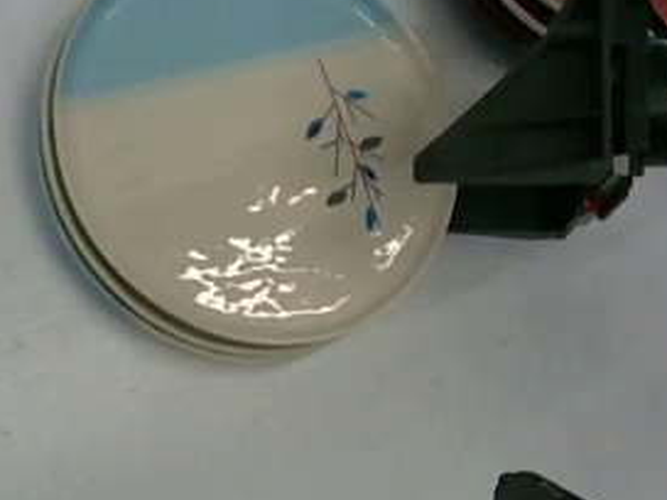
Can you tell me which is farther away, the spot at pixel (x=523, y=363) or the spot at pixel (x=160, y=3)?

Probably the spot at pixel (x=523, y=363).

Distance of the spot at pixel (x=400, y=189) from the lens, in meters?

It's roughly 0.515m from the lens.

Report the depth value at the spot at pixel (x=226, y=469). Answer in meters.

That's 0.455m.

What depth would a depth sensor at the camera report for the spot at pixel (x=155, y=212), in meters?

Approximately 0.460m.

